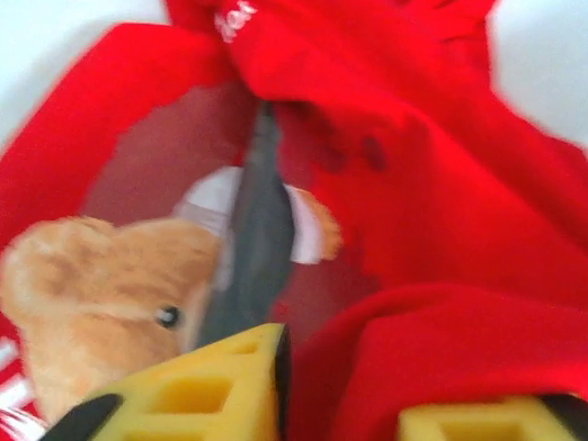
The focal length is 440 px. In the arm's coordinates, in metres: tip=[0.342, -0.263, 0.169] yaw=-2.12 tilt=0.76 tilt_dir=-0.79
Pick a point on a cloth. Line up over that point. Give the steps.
Cloth: at (495, 213)
Spot straight below the gripper: (267, 326)
Offset right in the picture ≈ 0.085 m
Offset up in the picture ≈ 0.045 m
Picture right, in the arm's axes = (cos(yaw), sin(yaw)) = (cos(-2.12), sin(-2.12)) = (-0.522, -0.853)
Picture up, in the arm's axes = (-sin(yaw), cos(yaw)) = (0.853, -0.522)
Move = offset right × picture right + offset up × picture up = 0.085 × (-0.522, -0.853) + 0.045 × (0.853, -0.522) = (-0.006, -0.096) m
Goal = tip + move = (0.342, -0.263) + (-0.006, -0.096) = (0.336, -0.359) m
Distance to move = √((-0.006)² + (-0.096)²) = 0.096 m
Lined up to begin with (within 0.02 m)? 0.096 ≥ 0.02, so no
